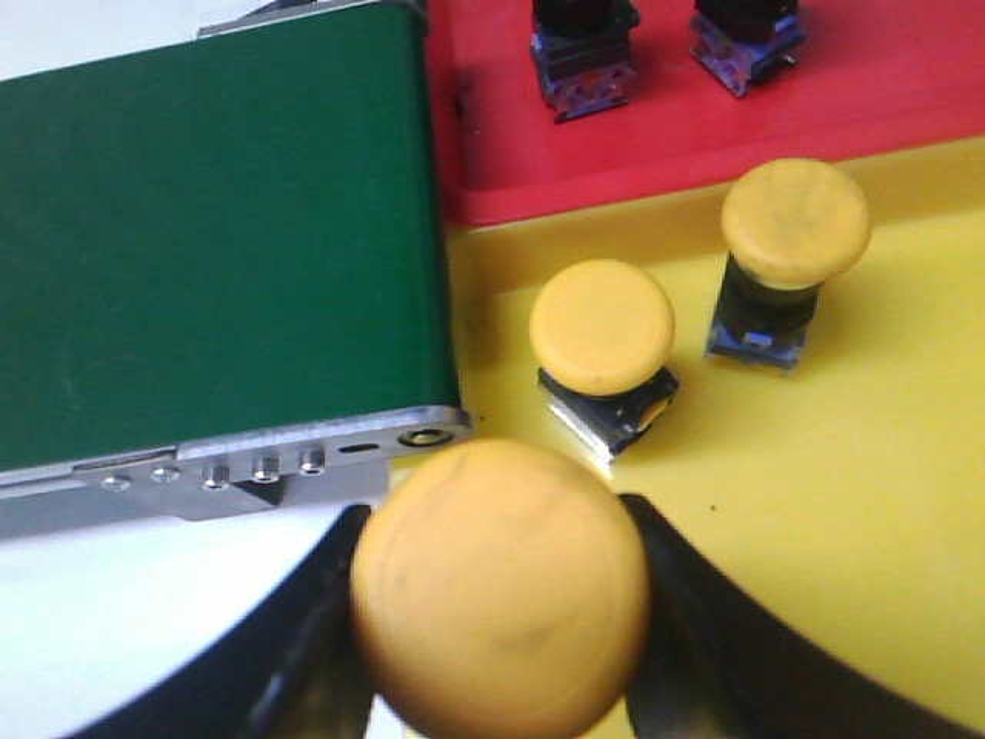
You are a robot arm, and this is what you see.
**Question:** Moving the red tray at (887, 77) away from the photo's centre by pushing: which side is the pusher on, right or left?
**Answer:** left

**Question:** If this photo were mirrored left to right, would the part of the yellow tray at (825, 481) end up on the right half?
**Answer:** no

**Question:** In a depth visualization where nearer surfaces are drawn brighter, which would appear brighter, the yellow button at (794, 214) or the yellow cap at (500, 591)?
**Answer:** the yellow cap

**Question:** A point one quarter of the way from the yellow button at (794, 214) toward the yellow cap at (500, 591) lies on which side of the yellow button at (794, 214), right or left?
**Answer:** left

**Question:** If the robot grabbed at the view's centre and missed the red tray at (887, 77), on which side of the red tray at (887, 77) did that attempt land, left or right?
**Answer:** left

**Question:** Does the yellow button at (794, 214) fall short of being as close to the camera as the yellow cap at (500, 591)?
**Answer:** yes

